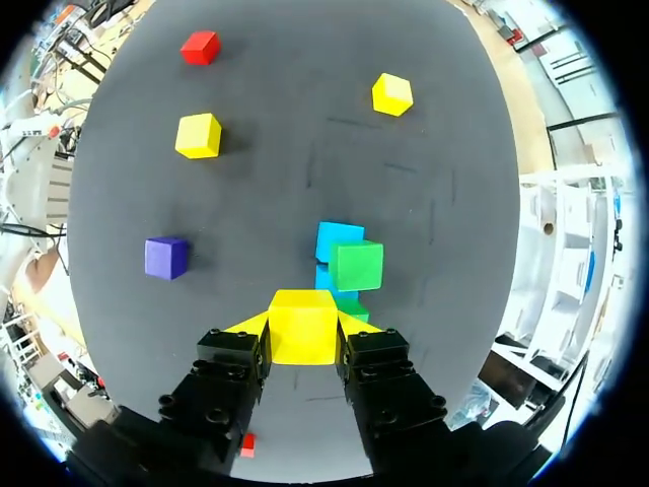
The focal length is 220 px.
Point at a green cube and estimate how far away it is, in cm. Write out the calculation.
Location: (357, 261)
Edge pixels: (356, 241), (356, 290)
Span in the image = 290 − 241 = 49 px
Physical span ≈ 3.1 cm
Depth = focal length × physical span ÷ span in the image = 220 × 3.1 ÷ 49 = 13.9 cm
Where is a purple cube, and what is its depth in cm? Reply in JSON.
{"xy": [165, 253], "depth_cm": 14.2}
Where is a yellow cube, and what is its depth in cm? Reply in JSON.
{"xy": [390, 90], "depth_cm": 15.1}
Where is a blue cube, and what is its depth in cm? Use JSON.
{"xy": [332, 232], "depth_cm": 15.3}
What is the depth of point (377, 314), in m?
0.194
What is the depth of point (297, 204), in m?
0.179
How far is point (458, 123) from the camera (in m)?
0.187
